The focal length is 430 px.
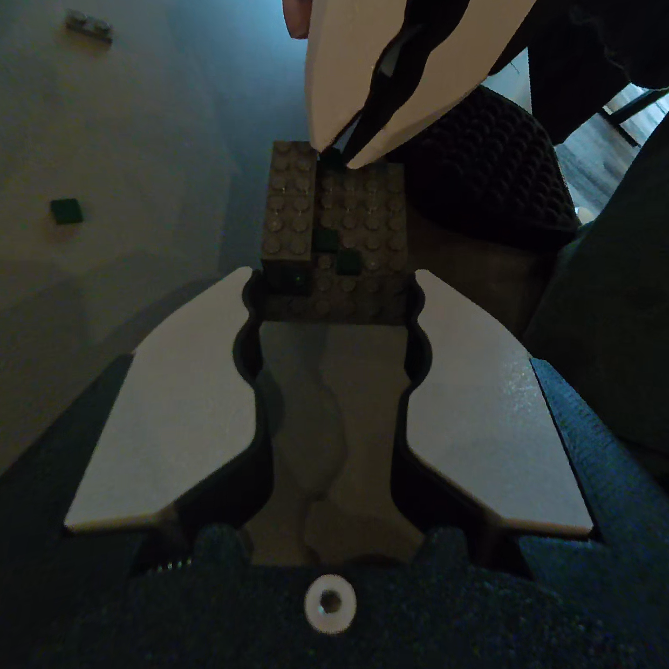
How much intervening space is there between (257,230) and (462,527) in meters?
0.15

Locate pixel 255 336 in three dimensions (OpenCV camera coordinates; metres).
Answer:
(-0.019, 0.000, 0.104)

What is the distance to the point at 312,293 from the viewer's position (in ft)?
0.47

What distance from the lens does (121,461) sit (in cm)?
7.1

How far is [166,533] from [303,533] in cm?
10.7

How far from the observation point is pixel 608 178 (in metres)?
2.57

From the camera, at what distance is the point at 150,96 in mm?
176

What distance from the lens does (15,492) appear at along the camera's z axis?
0.07 m

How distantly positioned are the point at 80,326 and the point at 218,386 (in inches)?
3.22

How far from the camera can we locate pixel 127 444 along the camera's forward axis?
0.07 meters

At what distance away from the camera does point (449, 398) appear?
83 mm

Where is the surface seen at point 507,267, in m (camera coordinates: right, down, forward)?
(0.116, -0.046, 0.288)

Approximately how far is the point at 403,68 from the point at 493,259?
0.17 m

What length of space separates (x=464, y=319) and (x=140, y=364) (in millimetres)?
72

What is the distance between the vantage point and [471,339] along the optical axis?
97 mm

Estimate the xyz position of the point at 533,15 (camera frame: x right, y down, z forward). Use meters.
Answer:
(0.065, -0.104, 0.133)

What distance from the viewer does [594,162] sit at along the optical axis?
2513 millimetres
